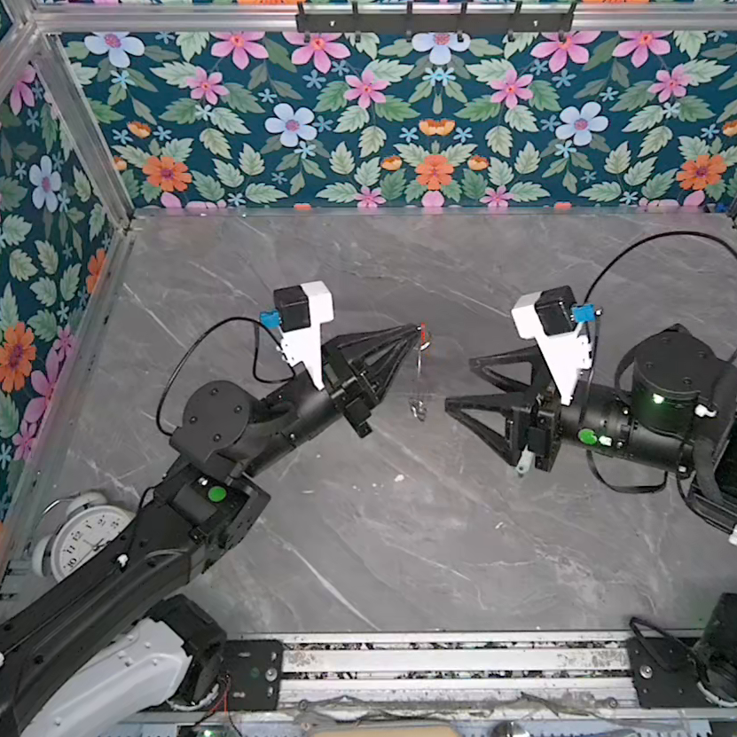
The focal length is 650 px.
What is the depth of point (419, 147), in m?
1.160
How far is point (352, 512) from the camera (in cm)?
88.1
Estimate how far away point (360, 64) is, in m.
1.035
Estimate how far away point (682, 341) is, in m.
0.486
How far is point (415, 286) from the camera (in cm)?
112.6
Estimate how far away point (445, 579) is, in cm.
82.7
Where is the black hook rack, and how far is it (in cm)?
(466, 21), 94.0 cm
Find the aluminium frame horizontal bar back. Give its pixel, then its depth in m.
(49, 20), 0.945 m
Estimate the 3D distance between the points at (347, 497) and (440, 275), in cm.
42.0
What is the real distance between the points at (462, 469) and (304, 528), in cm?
23.1
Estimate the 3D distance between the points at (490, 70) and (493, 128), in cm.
11.4
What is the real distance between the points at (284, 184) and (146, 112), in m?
0.265
